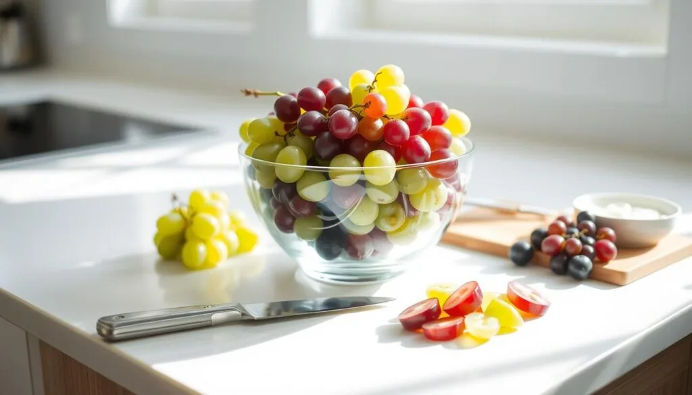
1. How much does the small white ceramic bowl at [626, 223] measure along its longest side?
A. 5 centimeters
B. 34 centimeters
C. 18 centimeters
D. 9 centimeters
D
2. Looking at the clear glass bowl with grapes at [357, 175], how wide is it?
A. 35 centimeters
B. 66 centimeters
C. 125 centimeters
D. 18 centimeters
D
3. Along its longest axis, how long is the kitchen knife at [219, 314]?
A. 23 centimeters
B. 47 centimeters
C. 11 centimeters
A
